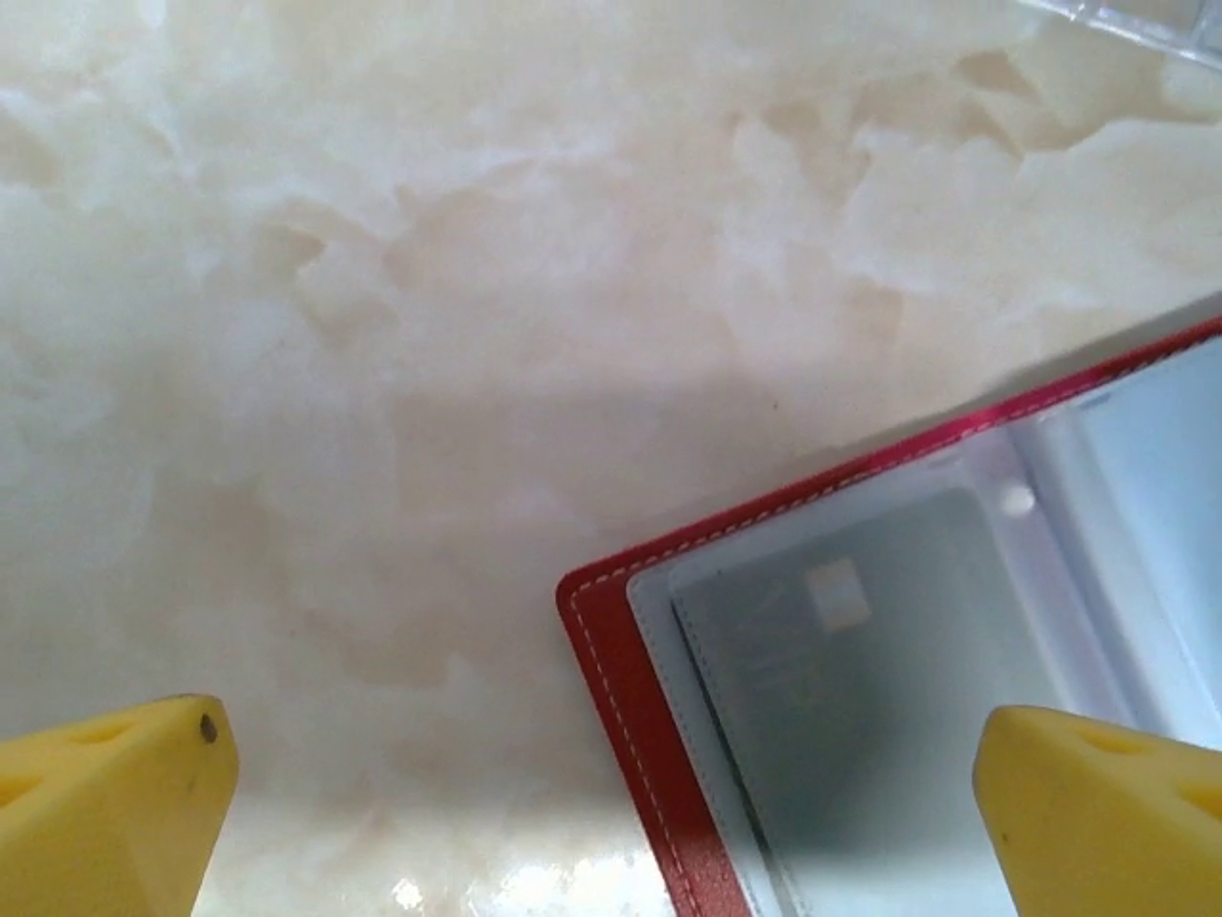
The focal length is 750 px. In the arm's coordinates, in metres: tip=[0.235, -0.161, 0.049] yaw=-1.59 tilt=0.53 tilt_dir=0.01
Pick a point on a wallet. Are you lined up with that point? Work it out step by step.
Wallet: at (799, 660)
Spot straight below the gripper: (607, 676)
Offset right in the picture ≈ 0.033 m
Offset up in the picture ≈ 0.004 m
Picture right, in the arm's axes = (cos(yaw), sin(yaw)) = (cos(-1.59), sin(-1.59)) = (-0.019, -1.000)
Picture up, in the arm's axes = (-sin(yaw), cos(yaw)) = (1.000, -0.019)
Move = offset right × picture right + offset up × picture up = 0.033 × (-0.019, -1.000) + 0.004 × (1.000, -0.019) = (0.003, -0.033) m
New position = tip + move = (0.235, -0.161) + (0.003, -0.033) = (0.238, -0.194) m
Distance to move = √(0.003² + (-0.033)²) = 0.033 m
Lined up (within 0.02 m)? 0.033 ≥ 0.02, so no
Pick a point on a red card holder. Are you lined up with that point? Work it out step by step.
Red card holder: at (592, 597)
Spot straight below the gripper: (607, 676)
Offset right in the picture ≈ -0.003 m
Offset up in the picture ≈ 0.014 m
Picture right, in the arm's axes = (cos(yaw), sin(yaw)) = (cos(-1.59), sin(-1.59)) = (-0.019, -1.000)
Picture up, in the arm's axes = (-sin(yaw), cos(yaw)) = (1.000, -0.019)
Move = offset right × picture right + offset up × picture up = -0.003 × (-0.019, -1.000) + 0.014 × (1.000, -0.019) = (0.014, 0.003) m
New position = tip + move = (0.235, -0.161) + (0.014, 0.003) = (0.249, -0.158) m
Distance to move = √(0.014² + 0.003²) = 0.014 m
Lined up (within 0.02 m)? 0.014 < 0.02, so yes
